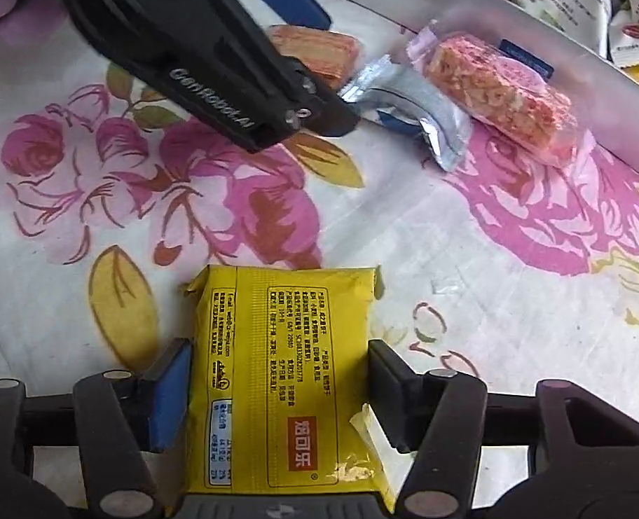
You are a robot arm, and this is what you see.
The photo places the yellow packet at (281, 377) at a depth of 13 cm.
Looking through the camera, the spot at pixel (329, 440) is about 12 cm away.
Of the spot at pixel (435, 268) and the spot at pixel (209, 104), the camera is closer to the spot at pixel (209, 104).
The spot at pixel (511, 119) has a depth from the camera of 22 cm.
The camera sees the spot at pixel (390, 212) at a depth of 21 cm.
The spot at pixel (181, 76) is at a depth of 13 cm.
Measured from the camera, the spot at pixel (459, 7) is 25 cm away.
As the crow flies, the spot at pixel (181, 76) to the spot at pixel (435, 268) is 12 cm.
